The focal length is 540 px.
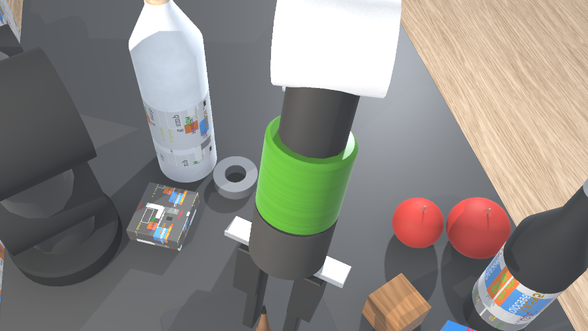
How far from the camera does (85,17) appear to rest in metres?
1.023

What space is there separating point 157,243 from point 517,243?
0.455 m

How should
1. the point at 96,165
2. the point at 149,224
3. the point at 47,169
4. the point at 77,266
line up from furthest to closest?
the point at 96,165 → the point at 149,224 → the point at 77,266 → the point at 47,169

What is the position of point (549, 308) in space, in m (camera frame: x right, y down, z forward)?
(0.337, 0.189, 0.709)

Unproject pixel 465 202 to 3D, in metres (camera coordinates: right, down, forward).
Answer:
(0.232, 0.050, 0.725)

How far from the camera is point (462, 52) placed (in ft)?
7.508

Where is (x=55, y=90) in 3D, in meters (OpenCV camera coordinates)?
(-0.193, -0.060, 0.433)

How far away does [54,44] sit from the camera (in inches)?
38.32

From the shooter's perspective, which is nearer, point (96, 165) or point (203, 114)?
point (203, 114)

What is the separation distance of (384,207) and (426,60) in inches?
62.68

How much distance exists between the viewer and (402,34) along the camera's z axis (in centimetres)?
103.3

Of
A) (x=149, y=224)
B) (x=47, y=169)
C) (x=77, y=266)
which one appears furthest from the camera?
(x=149, y=224)

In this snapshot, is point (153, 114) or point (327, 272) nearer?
point (327, 272)

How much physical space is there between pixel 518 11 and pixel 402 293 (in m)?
2.210

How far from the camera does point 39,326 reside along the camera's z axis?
0.666m

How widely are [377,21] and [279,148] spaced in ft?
0.333

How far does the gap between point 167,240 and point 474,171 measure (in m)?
0.476

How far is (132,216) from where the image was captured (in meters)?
0.737

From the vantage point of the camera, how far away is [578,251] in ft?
1.686

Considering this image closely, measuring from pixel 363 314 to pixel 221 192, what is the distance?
0.266 m

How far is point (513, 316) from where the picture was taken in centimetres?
61.3

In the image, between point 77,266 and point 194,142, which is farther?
point 194,142

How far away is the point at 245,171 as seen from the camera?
80.0cm
